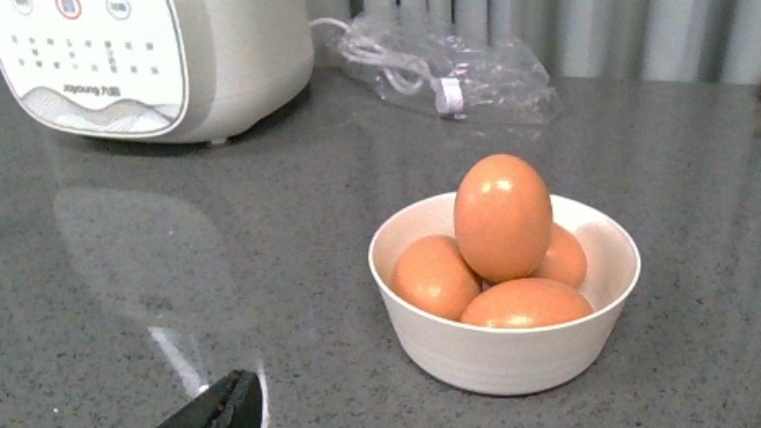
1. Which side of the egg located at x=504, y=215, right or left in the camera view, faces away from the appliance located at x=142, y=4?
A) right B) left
A
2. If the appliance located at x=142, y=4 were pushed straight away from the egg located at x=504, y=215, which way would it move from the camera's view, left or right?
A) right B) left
B
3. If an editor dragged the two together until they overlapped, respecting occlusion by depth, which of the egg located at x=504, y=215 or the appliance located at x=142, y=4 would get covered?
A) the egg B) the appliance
B
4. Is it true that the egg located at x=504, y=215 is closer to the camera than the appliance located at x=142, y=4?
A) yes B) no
A
